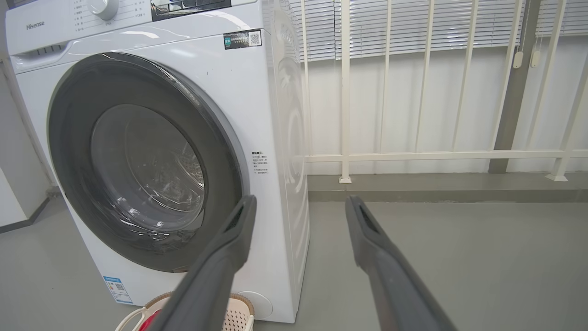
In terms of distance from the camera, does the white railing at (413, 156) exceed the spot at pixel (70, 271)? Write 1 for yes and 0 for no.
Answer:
1
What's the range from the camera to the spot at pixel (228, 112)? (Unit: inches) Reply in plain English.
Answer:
The spot at pixel (228, 112) has a depth from the camera of 17.0 inches.
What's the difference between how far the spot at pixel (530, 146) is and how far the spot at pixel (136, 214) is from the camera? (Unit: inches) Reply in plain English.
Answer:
Relative to the spot at pixel (136, 214), the spot at pixel (530, 146) is further back by 23.4 inches.
